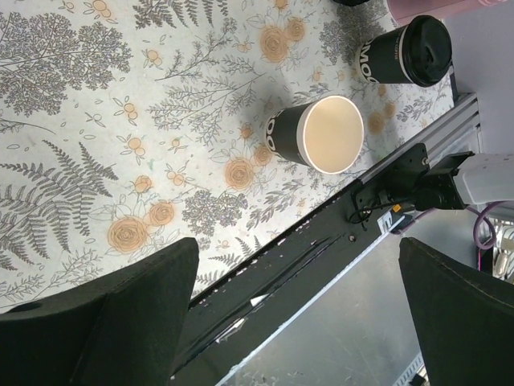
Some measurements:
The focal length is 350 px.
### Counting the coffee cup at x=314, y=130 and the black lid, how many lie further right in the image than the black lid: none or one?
None

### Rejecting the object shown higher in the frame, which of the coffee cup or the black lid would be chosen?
The coffee cup

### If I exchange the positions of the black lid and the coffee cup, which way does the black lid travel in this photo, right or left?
Left

